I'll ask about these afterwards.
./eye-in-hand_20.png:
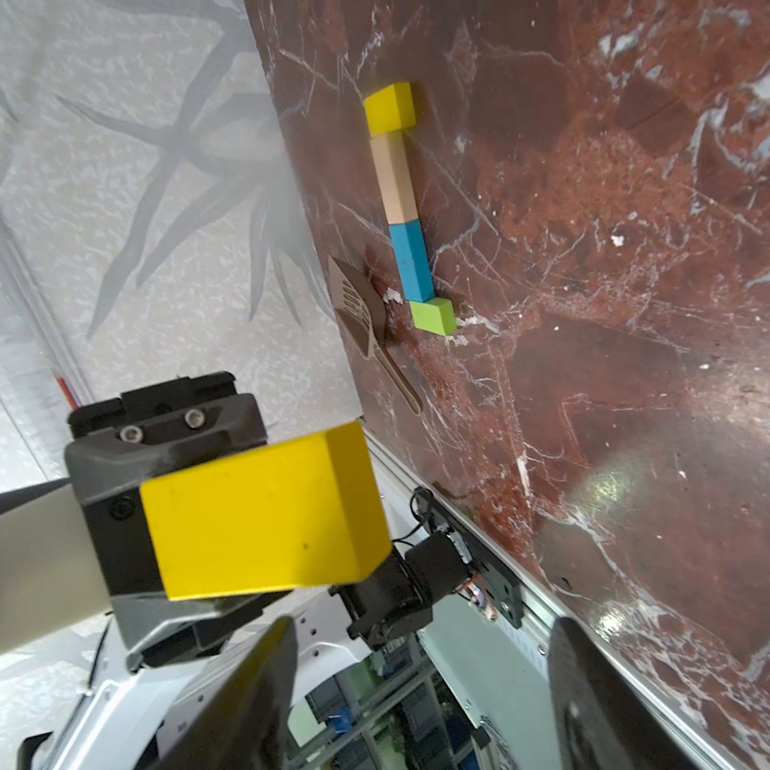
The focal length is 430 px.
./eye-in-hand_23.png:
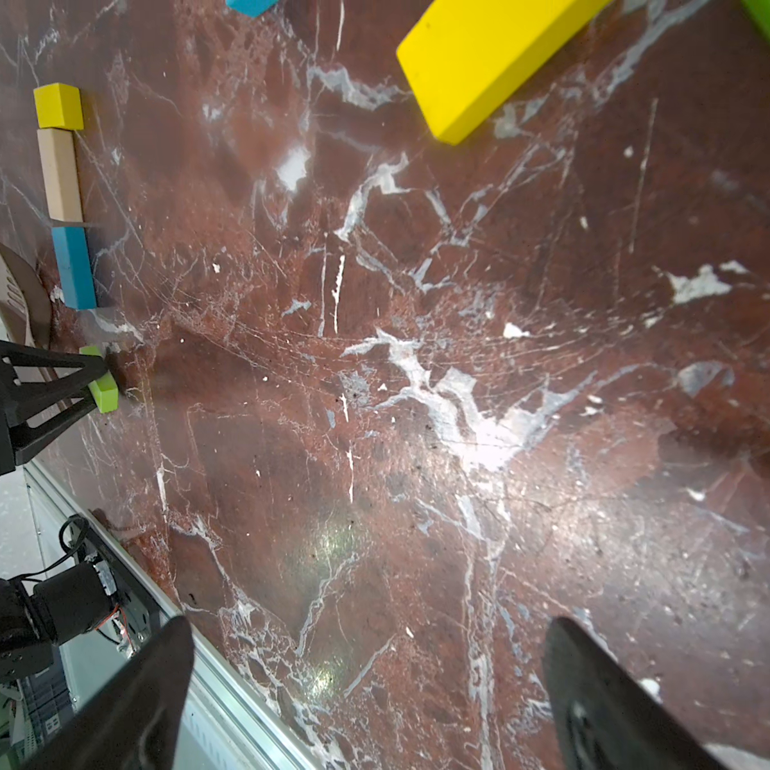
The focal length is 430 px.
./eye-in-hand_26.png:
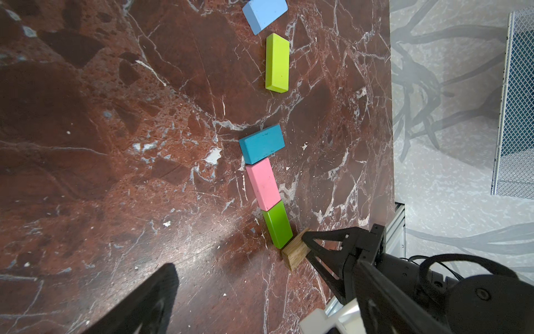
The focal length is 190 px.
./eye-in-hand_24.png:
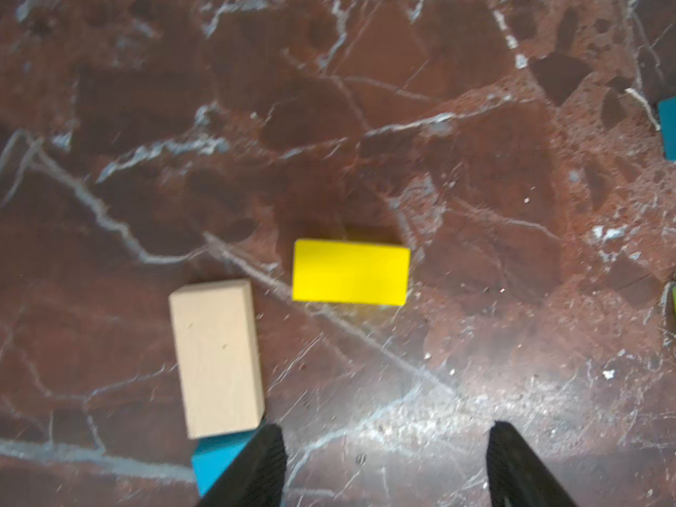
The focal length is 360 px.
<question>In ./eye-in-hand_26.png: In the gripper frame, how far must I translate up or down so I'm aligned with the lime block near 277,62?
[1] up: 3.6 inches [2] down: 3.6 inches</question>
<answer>[1] up: 3.6 inches</answer>
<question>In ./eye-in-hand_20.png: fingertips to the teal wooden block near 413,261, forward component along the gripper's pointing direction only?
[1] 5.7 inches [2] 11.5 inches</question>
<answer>[2] 11.5 inches</answer>
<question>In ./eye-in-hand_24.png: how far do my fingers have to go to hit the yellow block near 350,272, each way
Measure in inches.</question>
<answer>Left: 0.6 inches, up: 0.2 inches and forward: 2.8 inches.</answer>
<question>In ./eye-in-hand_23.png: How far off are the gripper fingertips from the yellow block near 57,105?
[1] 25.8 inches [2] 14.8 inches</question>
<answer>[2] 14.8 inches</answer>
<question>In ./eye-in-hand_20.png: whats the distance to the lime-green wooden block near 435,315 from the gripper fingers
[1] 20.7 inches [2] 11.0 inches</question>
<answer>[2] 11.0 inches</answer>
